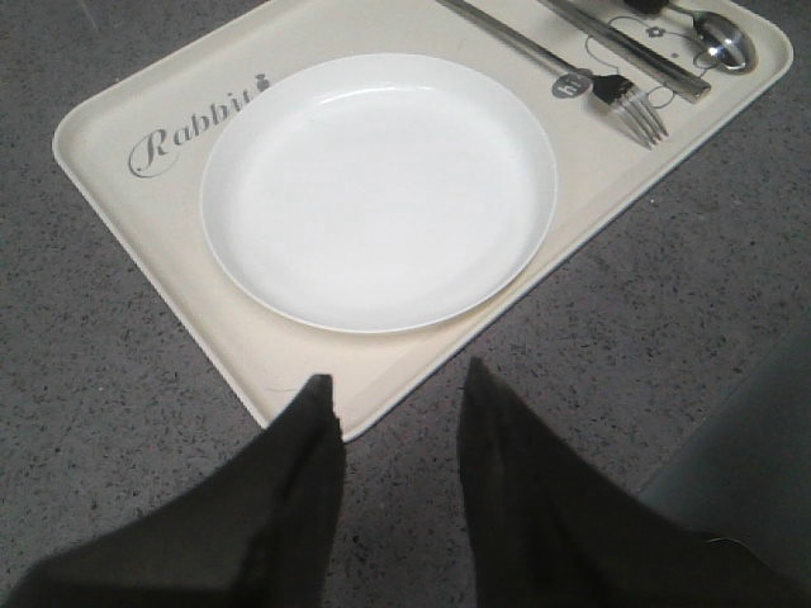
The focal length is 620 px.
Prompt: The white plate near (x=378, y=193) wider than 100 millimeters? True or false?
Response: true

Prompt: The fork near (x=626, y=100) is the destination. Which way should the white plate near (x=378, y=193) be pushed: left or right?
Response: right

Prompt: Which way in the image, up or down, should the robot move the white plate near (x=378, y=193) to put it at the fork near (x=626, y=100)?
Response: up

